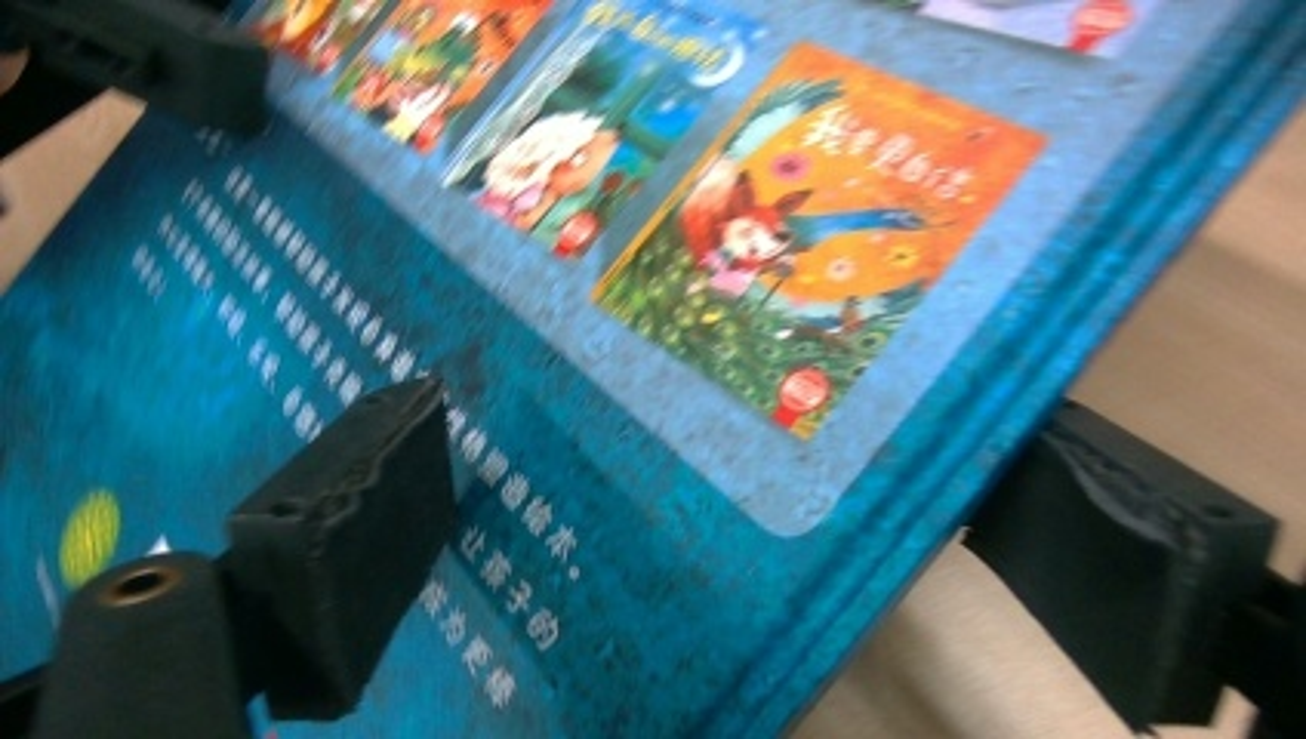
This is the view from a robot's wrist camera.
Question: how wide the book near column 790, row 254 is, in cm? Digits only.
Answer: 4.6

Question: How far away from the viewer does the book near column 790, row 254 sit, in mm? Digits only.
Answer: 85

